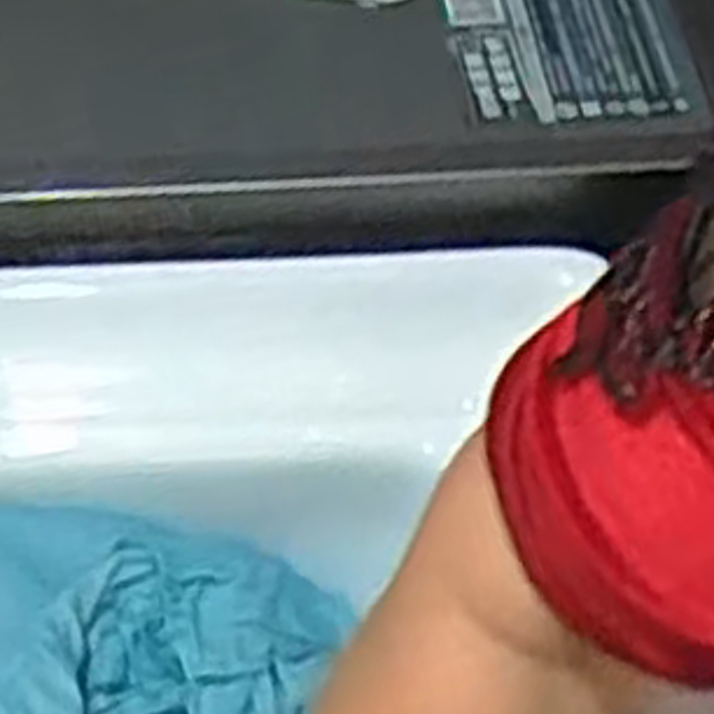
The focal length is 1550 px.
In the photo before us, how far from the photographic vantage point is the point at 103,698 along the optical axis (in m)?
0.587

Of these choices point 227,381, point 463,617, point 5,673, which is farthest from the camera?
point 227,381

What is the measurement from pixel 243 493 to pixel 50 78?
0.207 m

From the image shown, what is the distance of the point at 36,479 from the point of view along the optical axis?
1.984 feet

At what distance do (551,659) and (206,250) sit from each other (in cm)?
27.3

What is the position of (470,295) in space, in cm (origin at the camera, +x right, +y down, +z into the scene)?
(4.5, -2.5, 63.2)

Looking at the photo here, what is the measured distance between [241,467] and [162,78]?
0.187 metres

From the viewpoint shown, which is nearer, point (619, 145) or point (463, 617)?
point (463, 617)

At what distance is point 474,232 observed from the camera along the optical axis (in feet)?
2.105

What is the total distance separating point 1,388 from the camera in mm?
608

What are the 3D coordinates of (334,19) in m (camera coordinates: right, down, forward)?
(-0.010, -0.153, 0.695)

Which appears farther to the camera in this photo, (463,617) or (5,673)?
(5,673)

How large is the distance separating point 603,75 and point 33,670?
340 millimetres

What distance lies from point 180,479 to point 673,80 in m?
0.269

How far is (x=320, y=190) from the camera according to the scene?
0.628m

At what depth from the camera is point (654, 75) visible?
0.672 metres

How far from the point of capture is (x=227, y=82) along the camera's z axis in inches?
27.32

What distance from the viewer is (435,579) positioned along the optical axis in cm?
41.4

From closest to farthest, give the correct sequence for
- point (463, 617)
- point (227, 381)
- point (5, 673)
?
point (463, 617), point (5, 673), point (227, 381)

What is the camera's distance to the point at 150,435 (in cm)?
61.2

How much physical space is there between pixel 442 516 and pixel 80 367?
0.237 meters

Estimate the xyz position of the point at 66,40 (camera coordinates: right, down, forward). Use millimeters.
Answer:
(-131, -142, 683)
